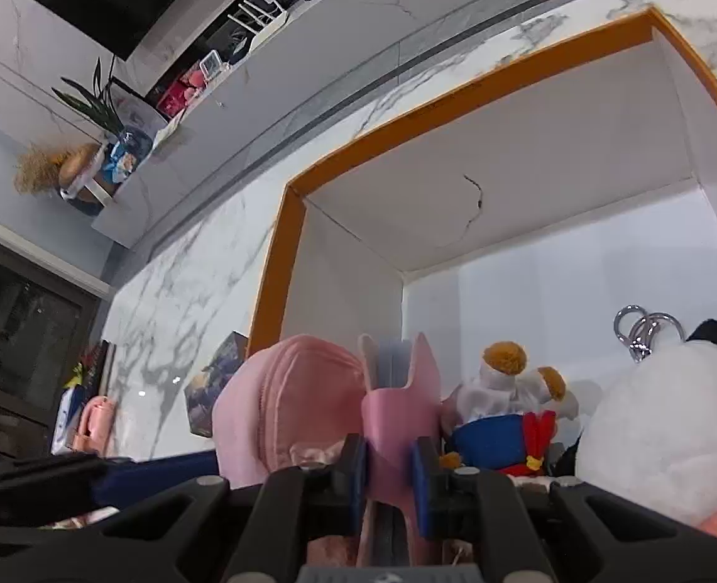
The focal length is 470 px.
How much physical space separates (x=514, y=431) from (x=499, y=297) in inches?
4.69

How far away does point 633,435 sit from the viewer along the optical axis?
13.3cm

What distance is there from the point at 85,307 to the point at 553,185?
306.4 centimetres

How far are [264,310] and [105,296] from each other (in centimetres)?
290.3

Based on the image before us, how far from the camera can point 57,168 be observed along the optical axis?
2268 millimetres

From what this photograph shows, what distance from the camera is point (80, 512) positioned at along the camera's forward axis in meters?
0.142

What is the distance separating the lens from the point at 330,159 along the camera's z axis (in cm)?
24.7

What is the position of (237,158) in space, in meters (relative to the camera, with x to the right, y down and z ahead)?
(-0.548, -0.600, 2.020)

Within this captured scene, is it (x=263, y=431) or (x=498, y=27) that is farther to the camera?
(x=498, y=27)

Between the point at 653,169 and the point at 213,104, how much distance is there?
75.09 inches

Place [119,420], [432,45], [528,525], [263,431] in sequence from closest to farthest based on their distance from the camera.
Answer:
[528,525] < [263,431] < [119,420] < [432,45]

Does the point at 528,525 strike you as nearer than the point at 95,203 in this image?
Yes

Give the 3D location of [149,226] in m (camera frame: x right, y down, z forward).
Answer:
(-1.201, -0.393, 2.515)

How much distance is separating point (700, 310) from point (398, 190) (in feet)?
0.569

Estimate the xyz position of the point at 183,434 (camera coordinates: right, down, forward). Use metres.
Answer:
(-0.185, 0.145, 0.453)

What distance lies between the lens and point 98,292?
8.788 ft

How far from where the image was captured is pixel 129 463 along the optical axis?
0.153 m

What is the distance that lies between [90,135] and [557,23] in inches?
101.75

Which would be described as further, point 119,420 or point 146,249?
point 146,249

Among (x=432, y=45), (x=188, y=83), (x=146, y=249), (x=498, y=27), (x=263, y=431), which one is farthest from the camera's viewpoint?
(x=146, y=249)

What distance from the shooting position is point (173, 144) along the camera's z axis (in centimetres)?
200.0

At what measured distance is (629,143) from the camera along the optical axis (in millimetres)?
205

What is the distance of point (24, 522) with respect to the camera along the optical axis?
0.408ft
